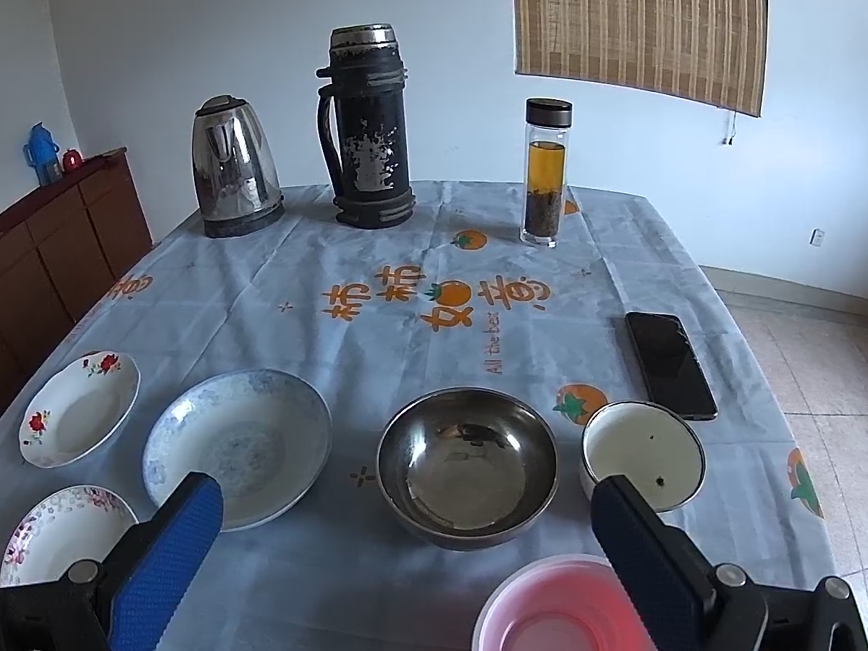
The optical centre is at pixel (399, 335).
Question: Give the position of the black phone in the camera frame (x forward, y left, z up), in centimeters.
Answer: (39.9, -28.0, -3.8)

